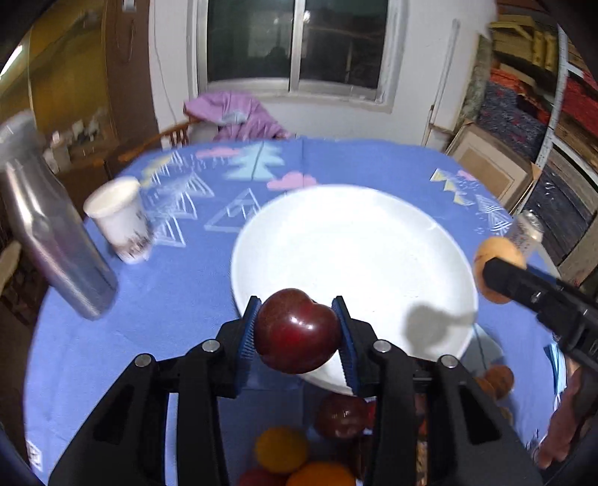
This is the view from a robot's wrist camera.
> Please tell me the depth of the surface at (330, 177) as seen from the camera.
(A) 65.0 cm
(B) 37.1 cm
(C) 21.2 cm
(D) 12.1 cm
B
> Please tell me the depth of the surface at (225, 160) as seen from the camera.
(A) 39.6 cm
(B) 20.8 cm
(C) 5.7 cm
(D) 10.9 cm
A
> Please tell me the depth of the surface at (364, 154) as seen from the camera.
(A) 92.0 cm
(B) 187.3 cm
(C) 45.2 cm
C
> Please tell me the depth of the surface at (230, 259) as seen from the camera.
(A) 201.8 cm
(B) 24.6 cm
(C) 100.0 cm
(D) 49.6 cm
B
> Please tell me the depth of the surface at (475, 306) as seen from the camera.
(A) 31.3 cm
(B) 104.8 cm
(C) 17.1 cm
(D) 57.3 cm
C
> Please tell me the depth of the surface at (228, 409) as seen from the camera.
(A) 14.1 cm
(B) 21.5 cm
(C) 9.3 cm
A
